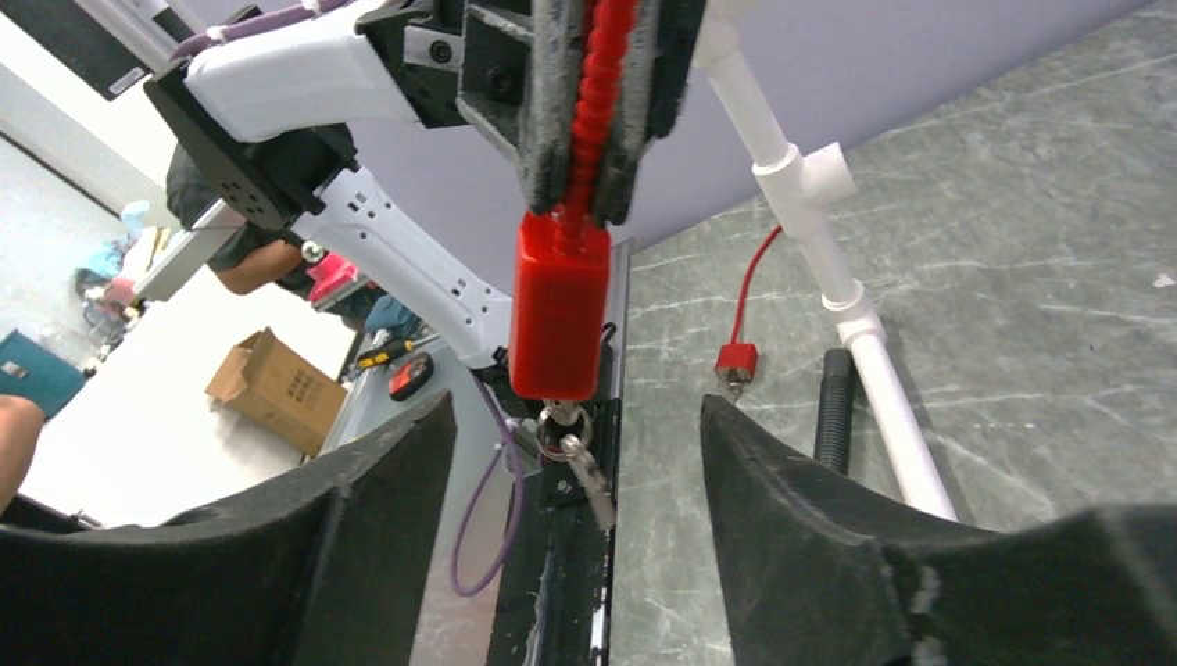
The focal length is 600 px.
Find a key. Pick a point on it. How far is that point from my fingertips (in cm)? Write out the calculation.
Where the fingertips would meet: pixel (576, 406), depth ≈ 14.9 cm
Key: pixel (582, 464), depth ≈ 58.0 cm
Forward = object depth - fingertip depth = 58.0 - 14.9 = 43.1 cm
Right of the fingertips ≈ -1.1 cm
Down from the fingertips ≈ 11.0 cm
Straight-line distance = √(forward² + right² + down²) = √(43.1² + (-1.1)² + 11.0²) = 44.5 cm
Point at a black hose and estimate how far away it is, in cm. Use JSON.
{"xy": [836, 398], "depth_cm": 46.2}
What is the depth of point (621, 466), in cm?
57.6
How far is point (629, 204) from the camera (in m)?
0.098
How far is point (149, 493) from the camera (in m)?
2.214
